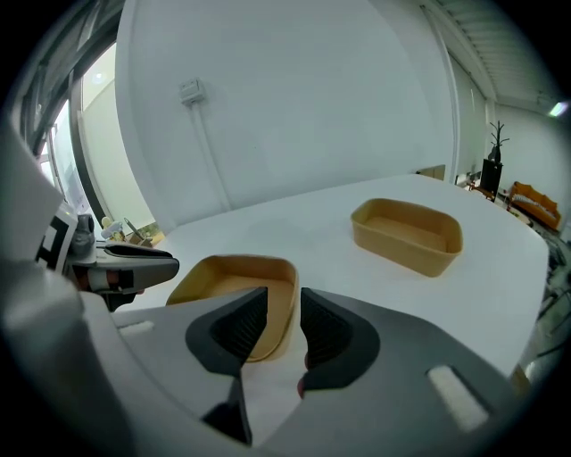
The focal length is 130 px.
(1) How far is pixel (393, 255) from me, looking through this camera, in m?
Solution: I'd say 0.169 m.
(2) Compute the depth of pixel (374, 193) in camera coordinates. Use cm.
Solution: It's 37.7 cm away.
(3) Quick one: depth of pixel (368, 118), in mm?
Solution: That's 471 mm.
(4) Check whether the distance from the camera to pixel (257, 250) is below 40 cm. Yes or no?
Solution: Yes
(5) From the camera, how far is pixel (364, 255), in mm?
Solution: I'd say 197 mm.
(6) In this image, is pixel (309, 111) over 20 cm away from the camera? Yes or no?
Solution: Yes
